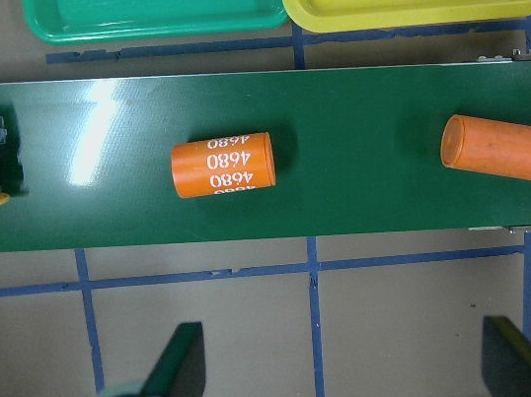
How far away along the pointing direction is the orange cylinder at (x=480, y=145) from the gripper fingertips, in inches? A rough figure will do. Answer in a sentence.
The axial distance from the jaws to the orange cylinder at (x=480, y=145) is 9 in.
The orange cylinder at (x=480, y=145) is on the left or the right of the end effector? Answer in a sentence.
From the hand's current position, the orange cylinder at (x=480, y=145) is to the right.
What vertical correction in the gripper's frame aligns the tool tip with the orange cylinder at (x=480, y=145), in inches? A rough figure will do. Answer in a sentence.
In the tool frame, the vertical correction needed to align with the orange cylinder at (x=480, y=145) is 2 in up.
